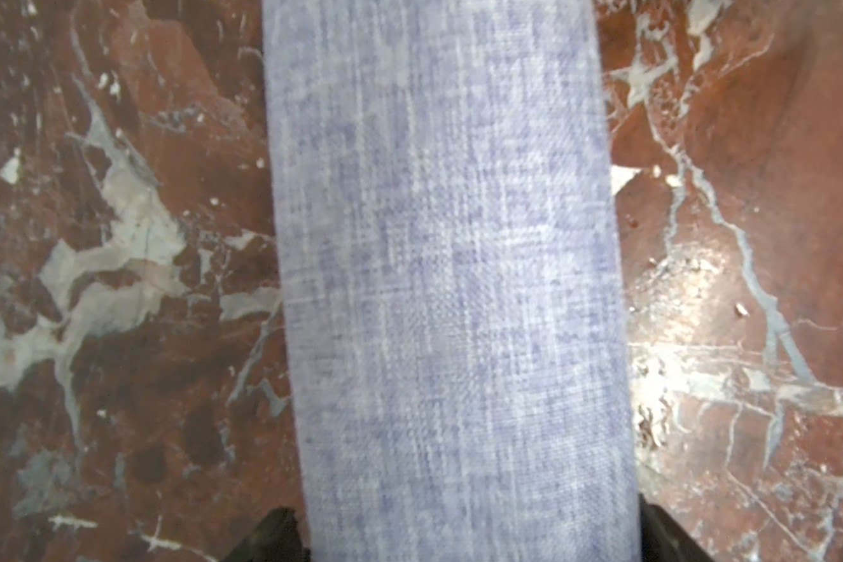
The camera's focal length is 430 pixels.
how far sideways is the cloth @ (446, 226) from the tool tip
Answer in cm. Left 0.3 cm
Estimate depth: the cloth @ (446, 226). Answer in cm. 6.9 cm
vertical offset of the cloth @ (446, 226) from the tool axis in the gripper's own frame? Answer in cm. Up 6.5 cm
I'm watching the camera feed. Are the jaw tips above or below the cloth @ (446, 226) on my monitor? Below
